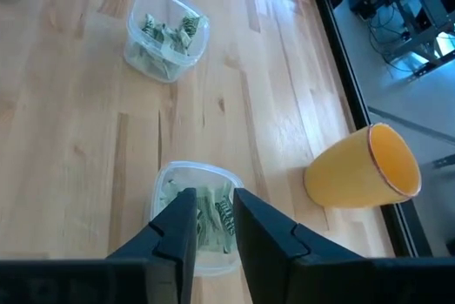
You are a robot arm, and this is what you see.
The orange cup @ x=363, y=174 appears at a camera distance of twenty-nine centimetres.
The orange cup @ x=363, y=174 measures eight centimetres across.
